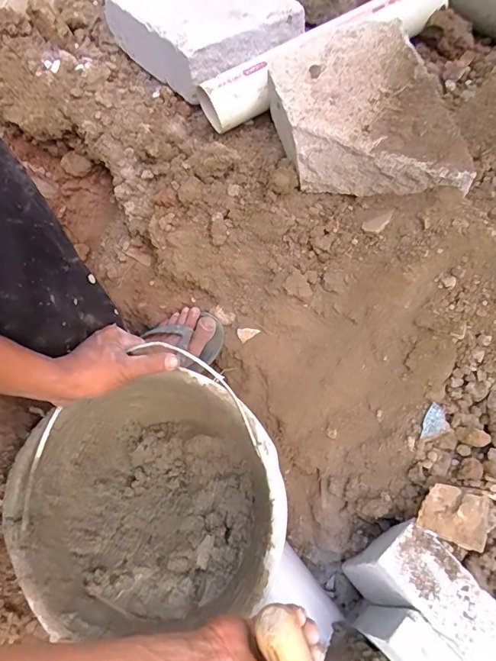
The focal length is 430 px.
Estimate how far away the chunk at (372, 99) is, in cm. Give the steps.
Edge pixels: (271, 119), (453, 119)
True span: about 26.1 cm
Apparent span = 453 - 271 = 182 px
Distance from the camera = focal length * true span / apparent span = 430 * 26.1 / 182 = 61.7 cm
